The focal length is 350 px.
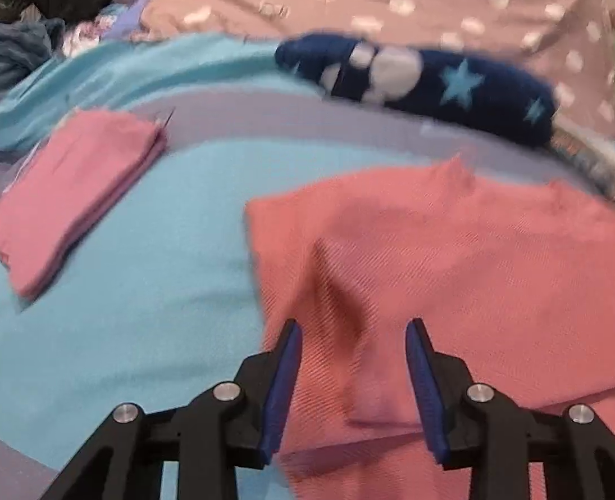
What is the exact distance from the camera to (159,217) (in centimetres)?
22.3

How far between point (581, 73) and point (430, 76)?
2.861 ft

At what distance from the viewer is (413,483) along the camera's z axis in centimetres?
11.3

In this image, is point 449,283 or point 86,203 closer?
point 449,283

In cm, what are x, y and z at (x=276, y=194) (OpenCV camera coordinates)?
(-2.0, -3.5, 21.8)

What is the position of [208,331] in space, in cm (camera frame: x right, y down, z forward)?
(-4.9, 4.0, 16.2)

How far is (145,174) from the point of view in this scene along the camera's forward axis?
0.880 ft

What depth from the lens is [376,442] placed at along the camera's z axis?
125 mm

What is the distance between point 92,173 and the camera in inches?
10.79

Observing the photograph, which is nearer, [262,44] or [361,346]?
[361,346]

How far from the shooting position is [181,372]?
14.7 cm

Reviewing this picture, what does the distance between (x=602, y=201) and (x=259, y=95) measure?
1.304 feet

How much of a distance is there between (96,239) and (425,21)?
840 mm

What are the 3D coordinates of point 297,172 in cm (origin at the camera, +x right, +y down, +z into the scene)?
(-0.7, -5.5, 24.5)

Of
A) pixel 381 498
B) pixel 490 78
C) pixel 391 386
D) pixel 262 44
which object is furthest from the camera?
pixel 262 44

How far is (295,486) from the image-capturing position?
0.115 m

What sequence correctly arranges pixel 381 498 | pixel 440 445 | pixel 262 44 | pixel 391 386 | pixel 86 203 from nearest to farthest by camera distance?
pixel 440 445, pixel 381 498, pixel 391 386, pixel 86 203, pixel 262 44

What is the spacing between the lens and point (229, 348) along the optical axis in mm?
156

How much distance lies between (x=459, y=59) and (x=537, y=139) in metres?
0.137

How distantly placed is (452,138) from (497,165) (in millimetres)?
56

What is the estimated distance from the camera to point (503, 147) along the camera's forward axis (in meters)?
0.331

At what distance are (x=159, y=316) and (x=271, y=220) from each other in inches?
3.27

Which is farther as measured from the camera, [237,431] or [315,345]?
[315,345]
